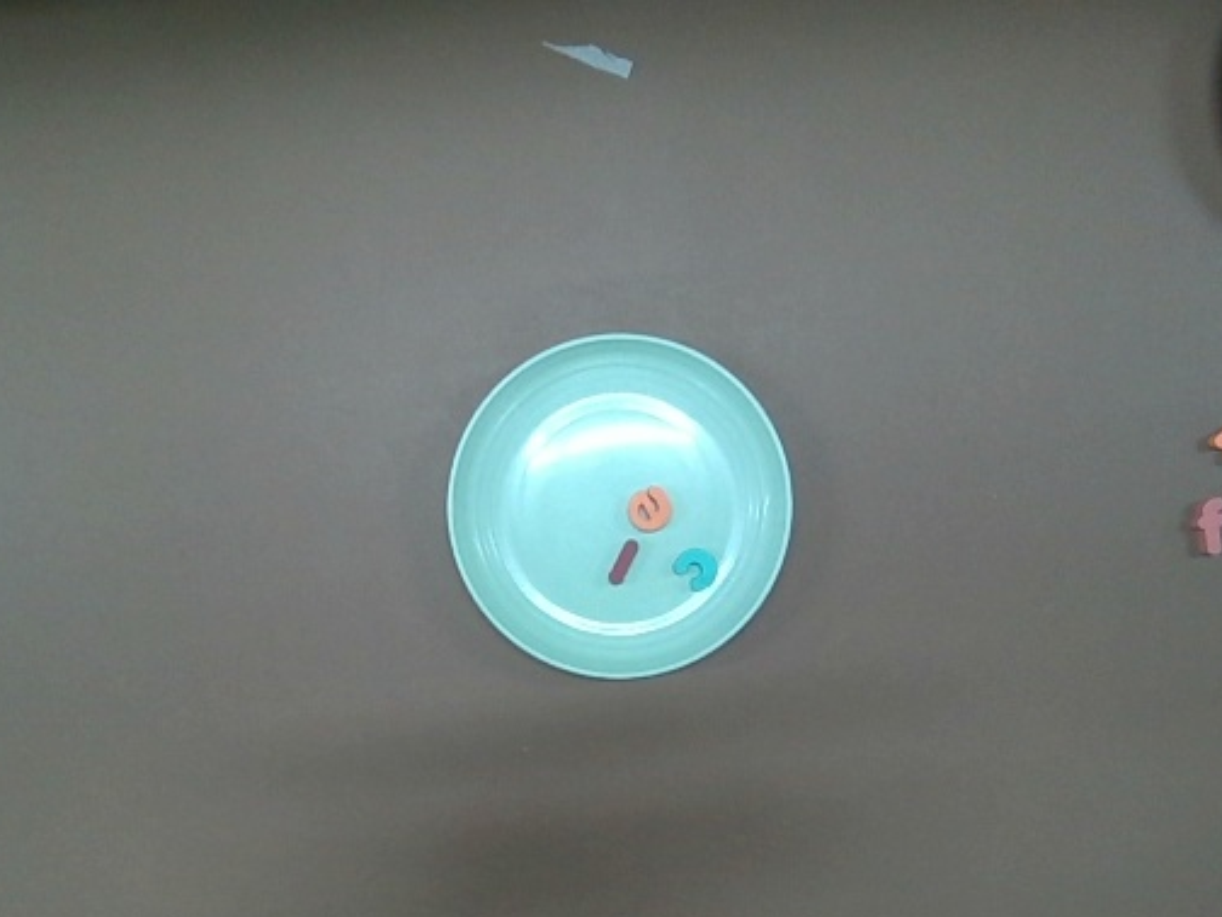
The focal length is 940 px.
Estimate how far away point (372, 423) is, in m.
0.56
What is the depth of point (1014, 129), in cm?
54.1
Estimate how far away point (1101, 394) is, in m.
0.55
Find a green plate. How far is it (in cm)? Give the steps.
Location: (607, 418)
Edges: (620, 335), (620, 678)
Size in the image = 678 − 335 = 343 px
True size ≈ 19.7 cm
Depth = focal length × true size / size in the image = 940 × 19.7 / 343 = 54.0 cm
